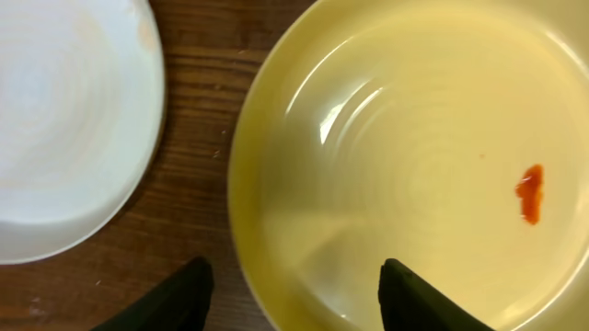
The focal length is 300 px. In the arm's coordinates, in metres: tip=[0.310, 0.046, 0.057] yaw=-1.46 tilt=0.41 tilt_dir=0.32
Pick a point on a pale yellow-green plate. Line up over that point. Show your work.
Pale yellow-green plate: pixel (418, 97)
Going straight down, the gripper lands at: (302, 227)
Gap right in the picture ≈ 0.053 m
Gap up in the picture ≈ 0.064 m
Picture right, in the arm's axes = (cos(yaw), sin(yaw)) = (cos(-1.46), sin(-1.46)) = (0.111, -0.994)
Picture up, in the arm's axes = (-sin(yaw), cos(yaw)) = (0.994, 0.111)
Move = gap right × picture right + gap up × picture up = 0.053 × (0.111, -0.994) + 0.064 × (0.994, 0.111) = (0.069, -0.046) m
Target = tip + move = (0.310, 0.046) + (0.069, -0.046) = (0.379, 0.000) m
Length of the move = √(0.069² + (-0.046)²) = 0.083 m
Lined up already (within 0.02 m)? 0.083 ≥ 0.02, so no
